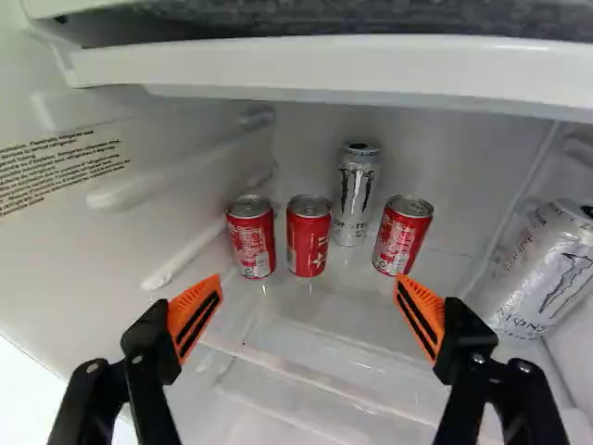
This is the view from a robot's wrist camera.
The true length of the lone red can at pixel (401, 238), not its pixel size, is 0.111 m.
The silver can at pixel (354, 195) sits 0.308 m from the camera.
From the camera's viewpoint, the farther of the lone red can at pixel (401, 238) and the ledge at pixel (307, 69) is the lone red can.
